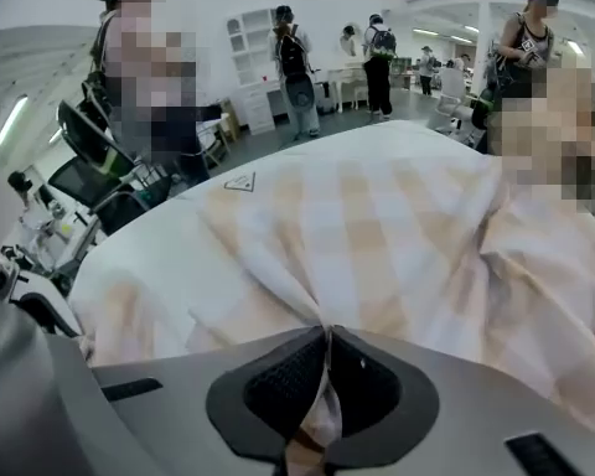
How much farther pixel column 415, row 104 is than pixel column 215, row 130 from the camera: 0.42 meters.
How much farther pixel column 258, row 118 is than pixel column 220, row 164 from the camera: 0.37 meters.
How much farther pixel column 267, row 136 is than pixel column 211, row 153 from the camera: 0.39 meters.
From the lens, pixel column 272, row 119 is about 2.74 meters away.
